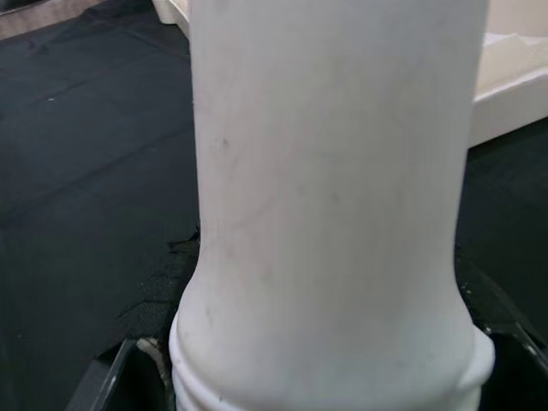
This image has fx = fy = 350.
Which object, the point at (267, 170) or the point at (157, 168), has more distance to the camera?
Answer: the point at (157, 168)
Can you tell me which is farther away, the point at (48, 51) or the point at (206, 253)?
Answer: the point at (48, 51)
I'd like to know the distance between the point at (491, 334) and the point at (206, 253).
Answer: about 53 millimeters
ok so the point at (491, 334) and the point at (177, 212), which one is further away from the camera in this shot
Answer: the point at (177, 212)
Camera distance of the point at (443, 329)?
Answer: about 57 millimeters
